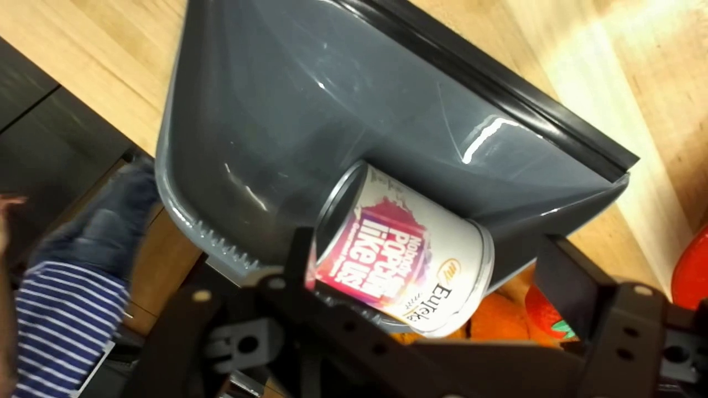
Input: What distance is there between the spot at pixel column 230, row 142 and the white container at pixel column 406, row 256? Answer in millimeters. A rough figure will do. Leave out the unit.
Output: 147
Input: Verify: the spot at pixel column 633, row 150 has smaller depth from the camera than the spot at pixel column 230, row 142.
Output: Yes.
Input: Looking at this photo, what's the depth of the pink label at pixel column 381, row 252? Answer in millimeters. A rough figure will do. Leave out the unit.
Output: 217
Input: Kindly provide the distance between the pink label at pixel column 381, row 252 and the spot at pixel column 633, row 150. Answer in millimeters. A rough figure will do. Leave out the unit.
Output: 139
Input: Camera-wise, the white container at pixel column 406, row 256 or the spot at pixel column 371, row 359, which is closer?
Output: spot at pixel column 371, row 359
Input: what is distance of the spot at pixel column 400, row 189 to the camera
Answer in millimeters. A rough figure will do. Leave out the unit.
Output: 238
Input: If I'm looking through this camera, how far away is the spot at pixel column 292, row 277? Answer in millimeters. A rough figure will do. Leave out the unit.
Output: 117
